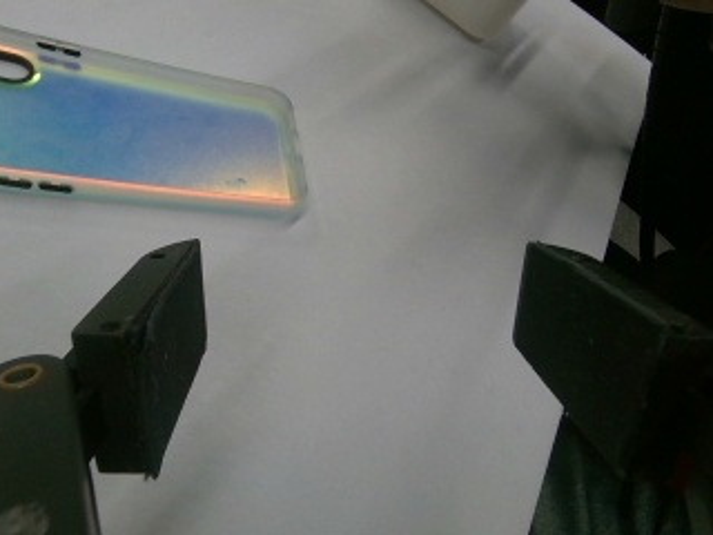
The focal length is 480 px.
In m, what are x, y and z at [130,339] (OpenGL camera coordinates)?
(-0.031, -0.010, -0.064)

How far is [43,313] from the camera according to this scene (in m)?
0.144

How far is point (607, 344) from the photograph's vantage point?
3.31 inches

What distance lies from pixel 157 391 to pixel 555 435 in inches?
7.56

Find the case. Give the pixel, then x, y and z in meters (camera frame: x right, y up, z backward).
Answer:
(96,123), at (-0.107, 0.059, -0.189)

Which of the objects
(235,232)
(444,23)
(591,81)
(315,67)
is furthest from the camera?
(591,81)

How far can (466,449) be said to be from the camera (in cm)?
18.9

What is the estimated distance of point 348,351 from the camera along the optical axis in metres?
0.187

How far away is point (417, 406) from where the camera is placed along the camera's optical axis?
189 mm

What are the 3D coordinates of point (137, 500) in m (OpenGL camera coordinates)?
(-0.062, -0.066, -0.131)

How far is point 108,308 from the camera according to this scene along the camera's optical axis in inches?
2.74

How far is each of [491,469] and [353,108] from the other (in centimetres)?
19.0

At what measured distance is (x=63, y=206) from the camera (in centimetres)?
16.5

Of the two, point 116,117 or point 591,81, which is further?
point 591,81

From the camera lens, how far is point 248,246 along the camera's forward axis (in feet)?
0.628

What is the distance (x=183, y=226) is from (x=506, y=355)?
15.0 cm

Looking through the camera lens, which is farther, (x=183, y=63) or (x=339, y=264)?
(x=183, y=63)

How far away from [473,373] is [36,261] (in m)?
0.172
